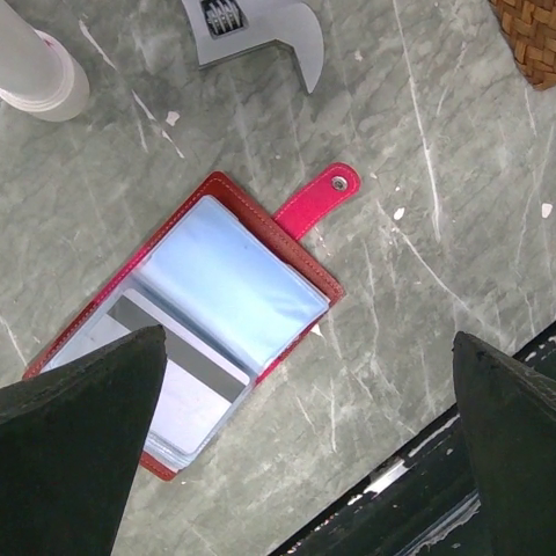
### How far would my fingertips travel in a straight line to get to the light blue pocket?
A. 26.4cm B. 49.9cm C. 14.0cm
C

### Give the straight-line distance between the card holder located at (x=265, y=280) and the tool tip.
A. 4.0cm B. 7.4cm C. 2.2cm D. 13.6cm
D

